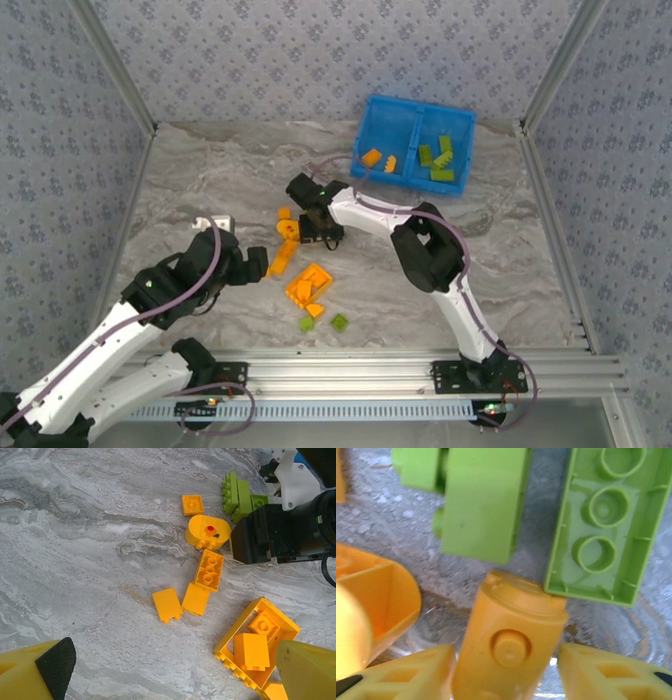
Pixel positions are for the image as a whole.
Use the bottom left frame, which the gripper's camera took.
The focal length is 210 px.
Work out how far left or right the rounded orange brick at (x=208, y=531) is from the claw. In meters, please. It's 0.051 m right.
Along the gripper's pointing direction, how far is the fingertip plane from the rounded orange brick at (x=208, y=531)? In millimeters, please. The rounded orange brick at (x=208, y=531) is 225 mm ahead.
